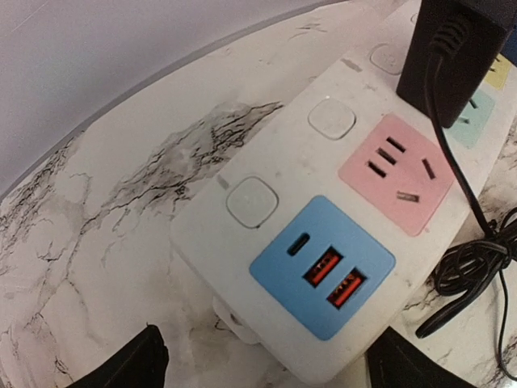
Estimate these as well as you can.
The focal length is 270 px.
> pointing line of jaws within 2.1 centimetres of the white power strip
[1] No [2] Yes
1
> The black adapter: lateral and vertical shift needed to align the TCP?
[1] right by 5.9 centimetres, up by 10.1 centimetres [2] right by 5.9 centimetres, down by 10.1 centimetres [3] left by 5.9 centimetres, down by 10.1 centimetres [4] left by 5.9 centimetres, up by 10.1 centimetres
1
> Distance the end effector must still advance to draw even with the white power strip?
1.1 centimetres
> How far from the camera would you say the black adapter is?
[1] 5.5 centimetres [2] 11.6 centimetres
1
